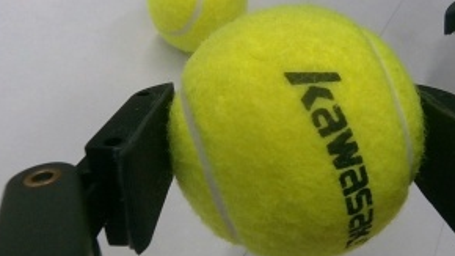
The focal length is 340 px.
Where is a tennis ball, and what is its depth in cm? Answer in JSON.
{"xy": [297, 117], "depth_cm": 5.9}
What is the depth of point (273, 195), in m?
0.061
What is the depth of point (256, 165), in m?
0.061
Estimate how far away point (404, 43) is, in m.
0.294
